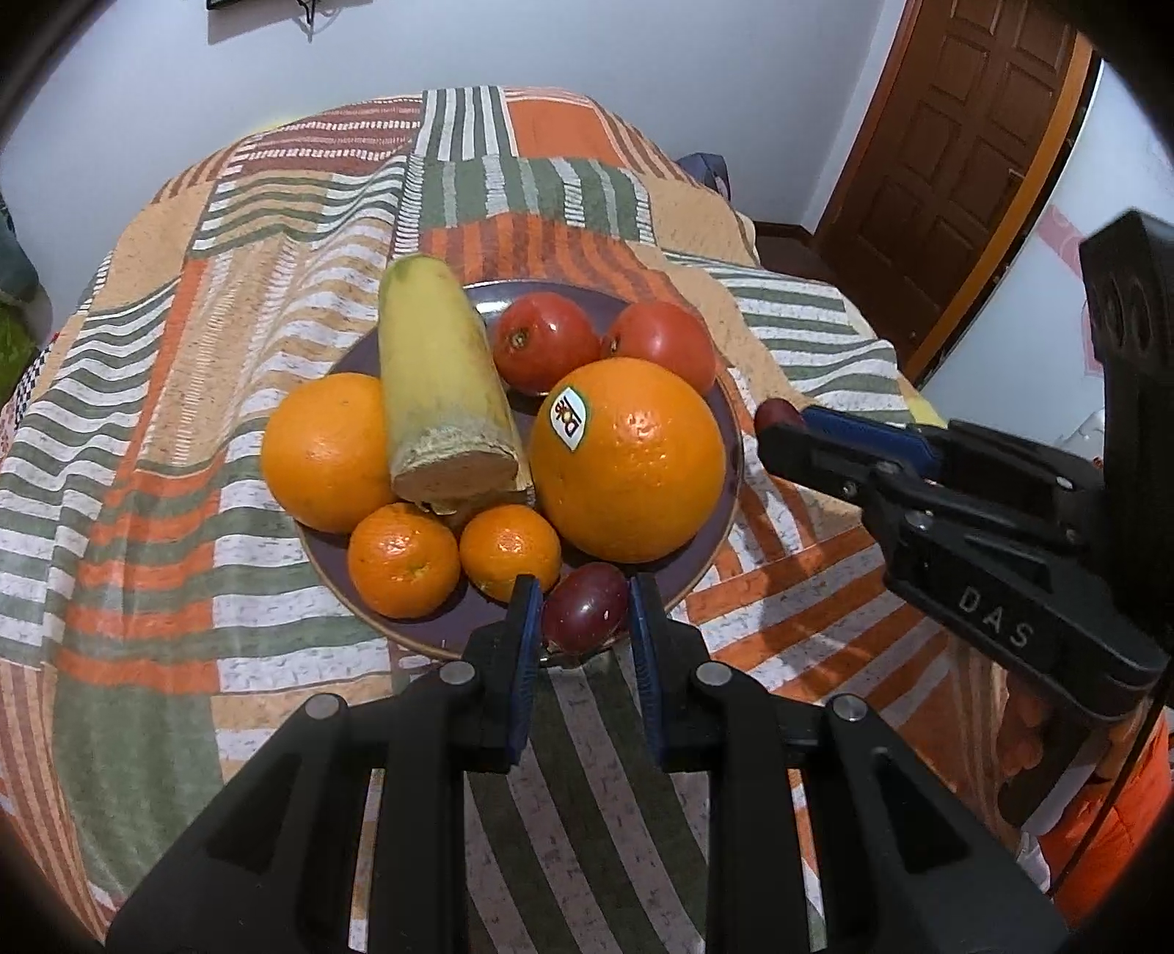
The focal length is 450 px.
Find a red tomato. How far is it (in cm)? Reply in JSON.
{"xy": [658, 332], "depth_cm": 16.8}
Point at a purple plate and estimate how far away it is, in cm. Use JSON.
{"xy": [442, 634], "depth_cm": 13.6}
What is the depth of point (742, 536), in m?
0.175
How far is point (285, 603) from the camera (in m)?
0.136
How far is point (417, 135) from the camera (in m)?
0.327
